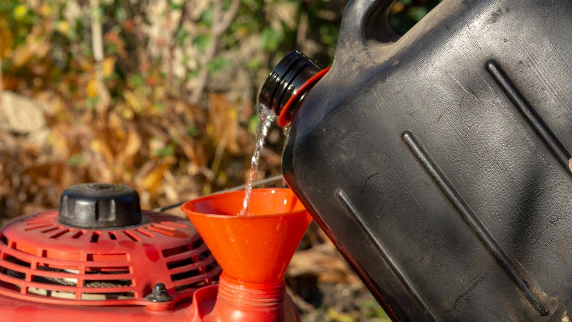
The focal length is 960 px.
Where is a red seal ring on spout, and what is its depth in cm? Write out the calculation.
Position in the image: (297, 95)
Opposite edges: (278, 124), (328, 67)
Size in the image = sqrt((328 - 278)**2 + (124 - 67)**2) = 76 px
Actual size ~ 6.0 cm
Depth = focal length * actual size / size in the image = 960 * 6.0 / 76 = 75.8 cm
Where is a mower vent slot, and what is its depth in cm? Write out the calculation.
Position in the image: (107, 296)
Opposite edges: (81, 297), (134, 295)
Size in the image = sqrt((134 - 81)**2 + (297 - 295)**2) = 53 px
Actual size ~ 4.4 cm
Depth = focal length * actual size / size in the image = 960 * 4.4 / 53 = 79.7 cm
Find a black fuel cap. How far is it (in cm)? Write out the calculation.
Position in the image: (99, 206)
Opposite edges: (59, 206), (140, 206)
Size in the image = 140 - 59 = 81 px
Actual size ~ 7.1 cm
Depth = focal length * actual size / size in the image = 960 * 7.1 / 81 = 84.1 cm
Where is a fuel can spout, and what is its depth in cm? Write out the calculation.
Position in the image: (289, 85)
Opposite edges: (273, 110), (307, 57)
Size in the image = sqrt((307 - 273)**2 + (110 - 57)**2) = 63 px
Actual size ~ 5.0 cm
Depth = focal length * actual size / size in the image = 960 * 5.0 / 63 = 76.2 cm
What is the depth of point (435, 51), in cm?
69.3
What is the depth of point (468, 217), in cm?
68.6
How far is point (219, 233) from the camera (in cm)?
74.6
